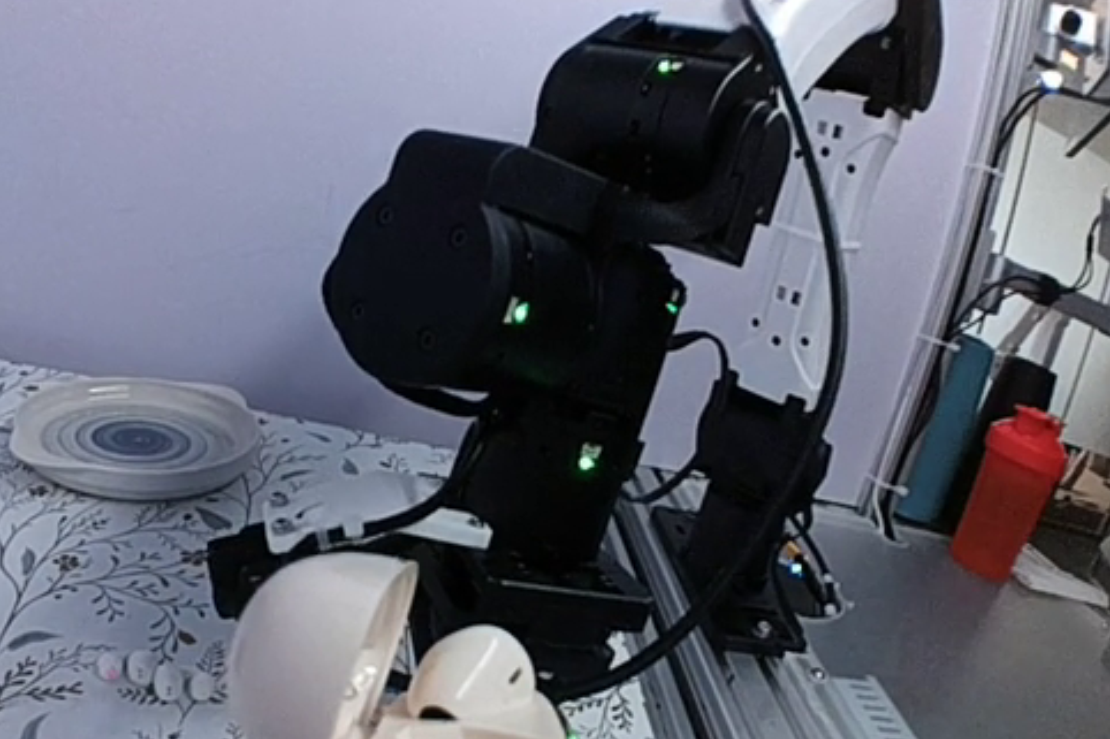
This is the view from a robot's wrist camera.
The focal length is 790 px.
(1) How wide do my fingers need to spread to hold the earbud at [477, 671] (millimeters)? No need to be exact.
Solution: 14
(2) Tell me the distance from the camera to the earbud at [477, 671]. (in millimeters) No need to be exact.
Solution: 86
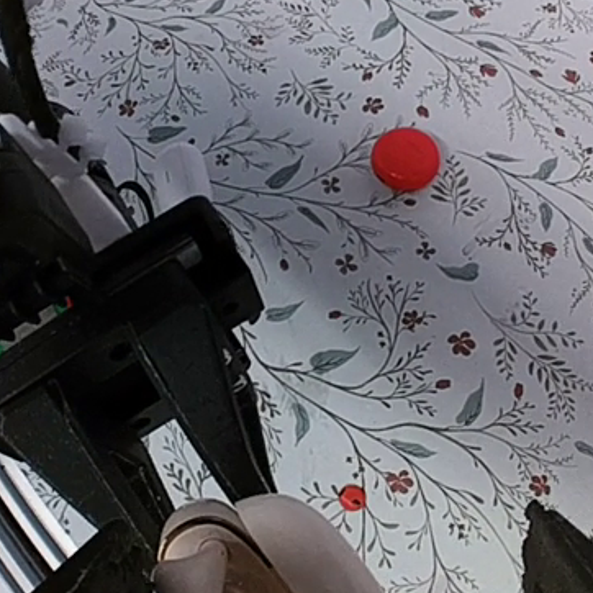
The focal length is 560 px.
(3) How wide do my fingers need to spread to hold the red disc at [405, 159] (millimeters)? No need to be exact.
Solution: 49
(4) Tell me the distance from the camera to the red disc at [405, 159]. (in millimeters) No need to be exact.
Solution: 383
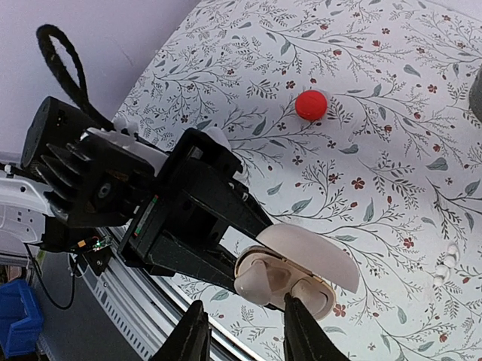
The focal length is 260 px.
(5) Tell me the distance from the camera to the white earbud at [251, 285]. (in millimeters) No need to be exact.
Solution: 103
